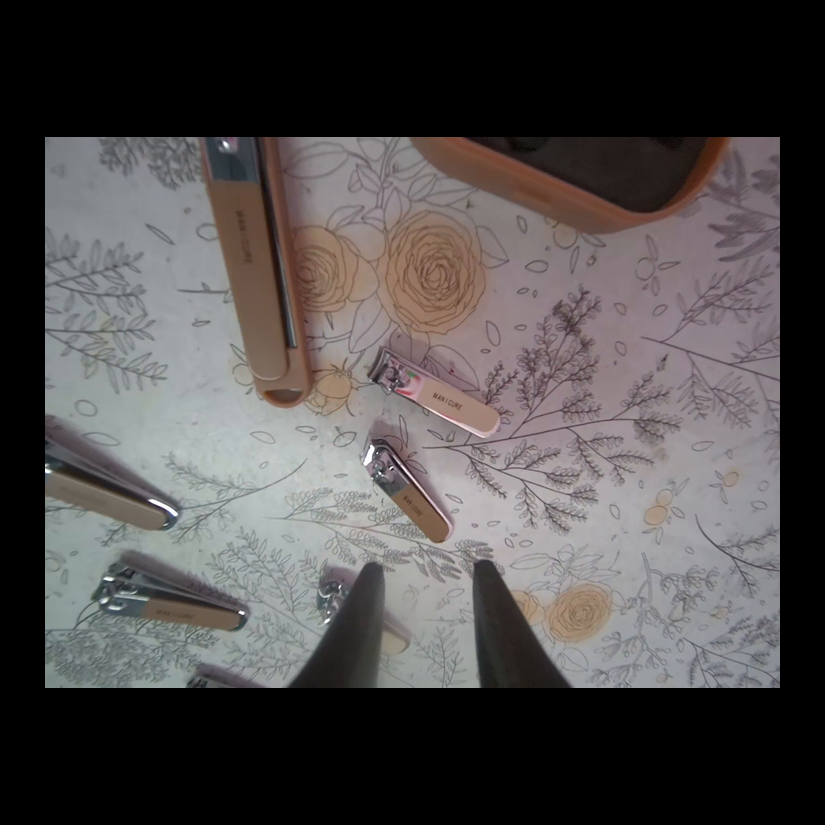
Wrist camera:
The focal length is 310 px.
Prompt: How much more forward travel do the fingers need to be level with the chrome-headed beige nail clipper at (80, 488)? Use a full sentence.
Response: Only counting the approach direction, the chrome-headed beige nail clipper at (80, 488) is forward of the fingertip plane by 2.3 cm.

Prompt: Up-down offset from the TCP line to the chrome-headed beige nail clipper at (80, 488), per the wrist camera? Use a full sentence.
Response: On the wrist cam picture, the chrome-headed beige nail clipper at (80, 488) is away from where the fingers aim, vertically, by 1.5 cm up.

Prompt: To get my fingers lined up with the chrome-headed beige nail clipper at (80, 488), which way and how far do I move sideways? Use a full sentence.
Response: The arm's lateral step to align the jaws with the chrome-headed beige nail clipper at (80, 488) is 12.4 cm to the left.

